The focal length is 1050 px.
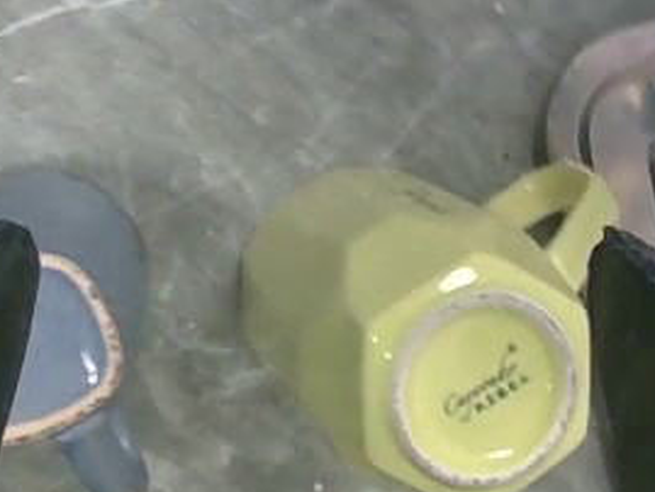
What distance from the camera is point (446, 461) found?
0.829 feet

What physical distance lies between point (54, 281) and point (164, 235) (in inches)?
3.69

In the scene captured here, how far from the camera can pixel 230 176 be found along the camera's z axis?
0.342 metres

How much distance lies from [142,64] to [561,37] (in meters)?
0.144

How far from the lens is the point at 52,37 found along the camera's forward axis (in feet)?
1.059

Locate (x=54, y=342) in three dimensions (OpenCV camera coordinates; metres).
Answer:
(-0.064, 0.022, 0.251)

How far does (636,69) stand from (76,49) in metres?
0.192

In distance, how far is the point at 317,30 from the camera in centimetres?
34.1

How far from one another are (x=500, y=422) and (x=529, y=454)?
0.010 meters

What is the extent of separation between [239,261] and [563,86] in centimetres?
12.5

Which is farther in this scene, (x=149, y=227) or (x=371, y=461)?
(x=149, y=227)

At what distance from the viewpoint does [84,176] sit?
33.2 cm

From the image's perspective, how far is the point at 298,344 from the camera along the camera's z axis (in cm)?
27.6

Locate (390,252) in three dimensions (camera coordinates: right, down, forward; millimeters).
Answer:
(16, 1, 261)

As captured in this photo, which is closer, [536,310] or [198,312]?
[536,310]

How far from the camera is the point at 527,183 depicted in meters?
0.347

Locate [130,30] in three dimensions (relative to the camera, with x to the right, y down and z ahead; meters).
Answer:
(-0.062, -0.068, 0.328)

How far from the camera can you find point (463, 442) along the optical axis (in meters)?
0.255

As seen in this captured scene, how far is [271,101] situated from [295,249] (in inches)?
2.50

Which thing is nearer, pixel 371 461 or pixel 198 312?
pixel 371 461

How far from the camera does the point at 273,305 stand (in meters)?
0.303
